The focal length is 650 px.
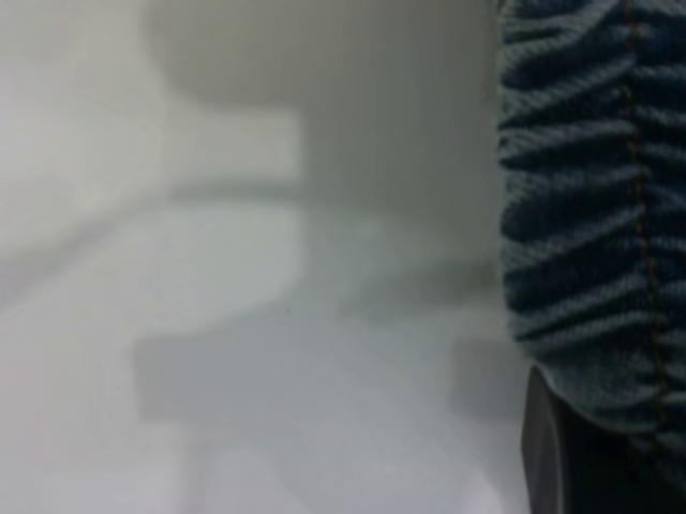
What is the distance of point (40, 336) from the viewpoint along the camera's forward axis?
5.61 inches

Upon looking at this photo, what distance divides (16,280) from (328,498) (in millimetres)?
85

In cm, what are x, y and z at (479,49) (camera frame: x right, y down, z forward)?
(2.9, -4.8, 14.6)

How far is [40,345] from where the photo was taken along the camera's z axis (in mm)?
143

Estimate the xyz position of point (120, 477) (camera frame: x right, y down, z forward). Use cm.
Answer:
(-5.2, 4.8, 14.9)

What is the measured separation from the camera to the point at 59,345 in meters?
0.14

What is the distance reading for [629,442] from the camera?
4.06 inches

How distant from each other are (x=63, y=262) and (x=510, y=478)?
114 millimetres

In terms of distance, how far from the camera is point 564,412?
108 millimetres

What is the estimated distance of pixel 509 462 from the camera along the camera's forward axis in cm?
15.9

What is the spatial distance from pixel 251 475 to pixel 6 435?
0.05 meters

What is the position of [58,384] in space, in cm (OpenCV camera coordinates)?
(-6.4, 2.6, 14.4)

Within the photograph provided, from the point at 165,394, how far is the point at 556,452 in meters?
0.09

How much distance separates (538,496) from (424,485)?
45 millimetres

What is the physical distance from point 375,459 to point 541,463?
50 mm

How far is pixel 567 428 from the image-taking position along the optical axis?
0.339 feet

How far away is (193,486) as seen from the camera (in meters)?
0.15

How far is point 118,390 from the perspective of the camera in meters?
0.15
